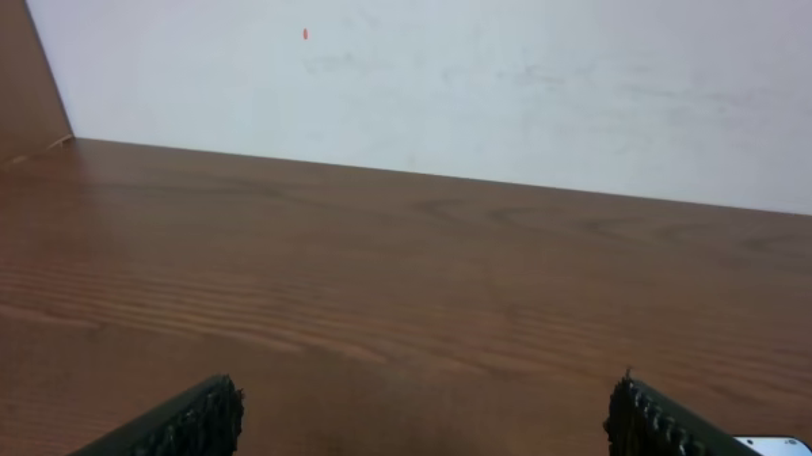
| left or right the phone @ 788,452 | right |
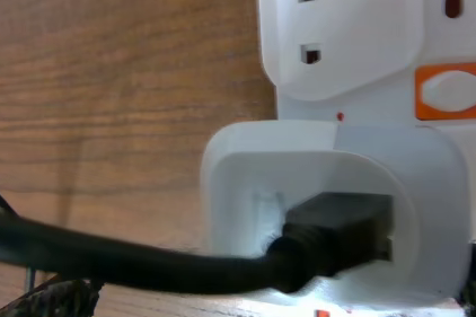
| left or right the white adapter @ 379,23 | right |
